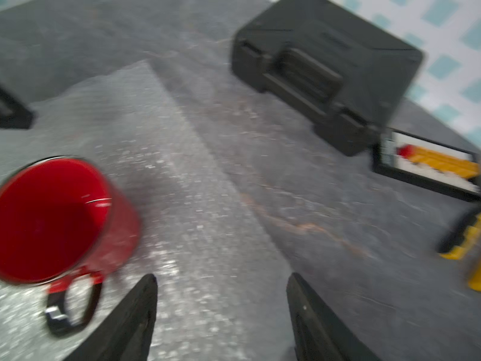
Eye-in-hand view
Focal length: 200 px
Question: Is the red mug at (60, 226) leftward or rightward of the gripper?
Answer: Confirmed: left.

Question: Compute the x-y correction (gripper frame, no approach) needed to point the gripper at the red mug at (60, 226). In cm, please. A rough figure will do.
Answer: Shift 15 centimeters left and 4 centimeters down.

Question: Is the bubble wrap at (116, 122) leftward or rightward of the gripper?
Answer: Confirmed: left.

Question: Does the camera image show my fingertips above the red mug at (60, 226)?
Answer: No.

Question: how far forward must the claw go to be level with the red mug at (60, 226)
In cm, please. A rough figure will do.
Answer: Roughly 9 centimeters.

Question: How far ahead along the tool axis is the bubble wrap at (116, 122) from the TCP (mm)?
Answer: Roughly 237 millimeters.

